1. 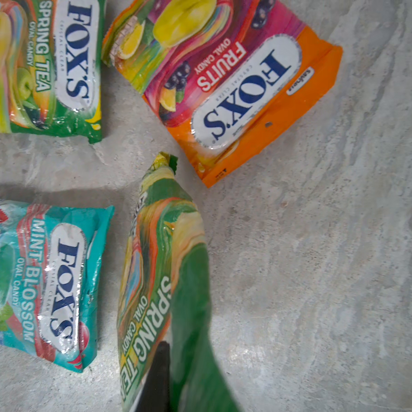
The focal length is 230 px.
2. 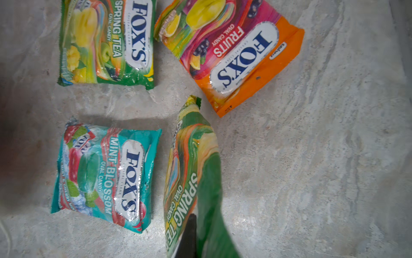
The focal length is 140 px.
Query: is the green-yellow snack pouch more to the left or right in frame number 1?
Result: left
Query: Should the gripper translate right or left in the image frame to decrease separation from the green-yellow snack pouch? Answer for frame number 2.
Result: left
